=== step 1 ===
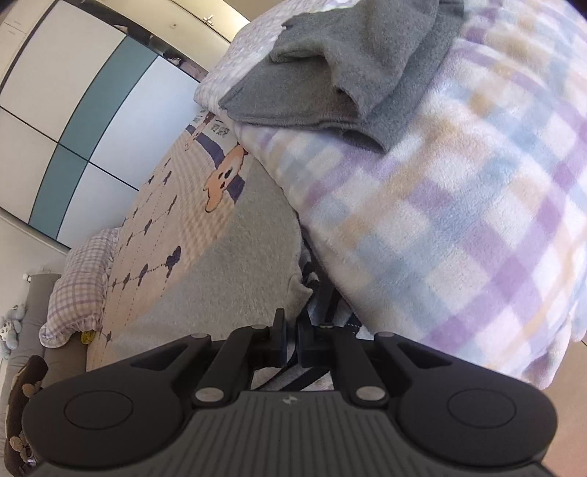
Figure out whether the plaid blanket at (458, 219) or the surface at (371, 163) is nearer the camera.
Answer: the plaid blanket at (458, 219)
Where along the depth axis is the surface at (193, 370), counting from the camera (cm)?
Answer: about 7.0 centimeters
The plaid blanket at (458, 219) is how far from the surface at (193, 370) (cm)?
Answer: about 11.6 centimeters
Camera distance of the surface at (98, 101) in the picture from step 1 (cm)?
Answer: about 128.4 centimeters
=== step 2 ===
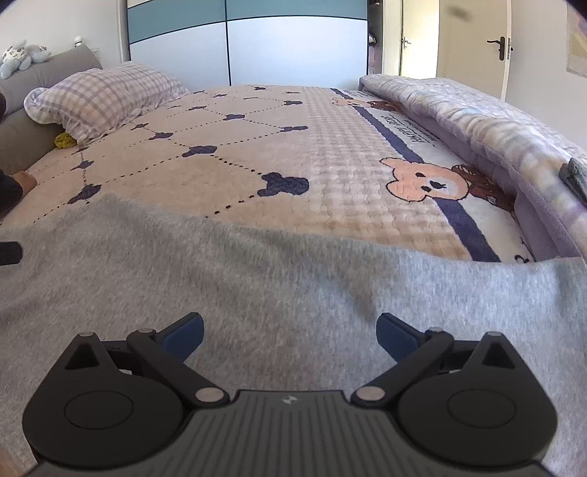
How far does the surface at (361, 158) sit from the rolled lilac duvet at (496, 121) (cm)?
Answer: about 21.9 centimeters
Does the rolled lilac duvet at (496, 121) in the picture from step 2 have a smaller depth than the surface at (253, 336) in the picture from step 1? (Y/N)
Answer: N
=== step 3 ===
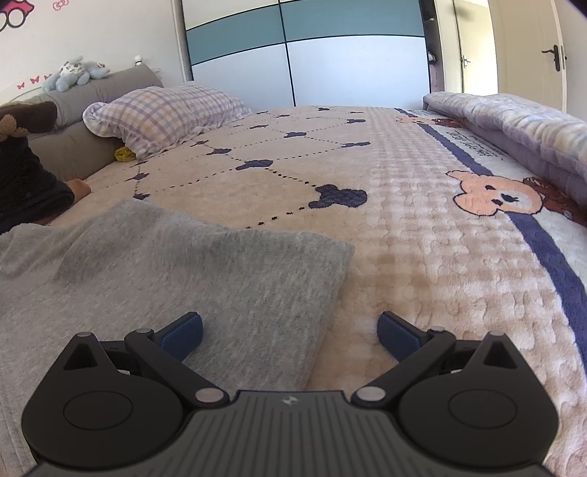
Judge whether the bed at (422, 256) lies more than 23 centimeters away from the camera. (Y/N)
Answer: N
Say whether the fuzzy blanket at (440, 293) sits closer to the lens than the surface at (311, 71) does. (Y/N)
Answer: Y
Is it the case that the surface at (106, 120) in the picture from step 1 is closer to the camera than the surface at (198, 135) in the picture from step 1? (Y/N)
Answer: N
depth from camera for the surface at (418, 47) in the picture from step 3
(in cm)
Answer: about 123.6 centimeters
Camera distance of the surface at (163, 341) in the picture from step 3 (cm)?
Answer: about 9.0 centimeters
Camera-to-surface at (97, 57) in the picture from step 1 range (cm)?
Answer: about 111.4 centimeters
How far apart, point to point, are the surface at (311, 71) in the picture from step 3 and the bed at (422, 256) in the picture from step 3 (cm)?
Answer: about 168.5 centimeters
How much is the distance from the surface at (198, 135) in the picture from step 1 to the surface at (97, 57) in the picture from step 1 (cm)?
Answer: about 129.3 centimeters
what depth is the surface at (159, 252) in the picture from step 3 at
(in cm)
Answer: about 19.8 centimeters
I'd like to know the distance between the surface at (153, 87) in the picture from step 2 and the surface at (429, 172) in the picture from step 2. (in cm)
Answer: about 111.8 centimeters
